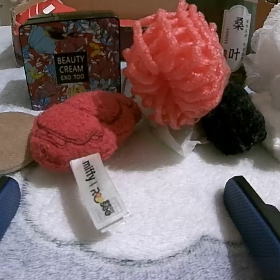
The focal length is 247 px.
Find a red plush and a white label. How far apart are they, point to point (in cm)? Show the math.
Red plush: pixel (80, 131), depth ≈ 10.7 cm
White label: pixel (99, 193), depth ≈ 8.8 cm
Offset in the image plane ≈ 2.4 cm
Depth offset = 10.7 − 8.8 = 1.9 cm
Distance = √(offset in the image plane² + depth offset²) = √(2.4² + 1.9²) = 3.1 cm
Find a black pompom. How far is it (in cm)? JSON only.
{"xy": [235, 119], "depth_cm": 11.8}
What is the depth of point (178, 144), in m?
0.13
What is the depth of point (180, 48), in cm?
9.3
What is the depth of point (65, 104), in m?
0.12
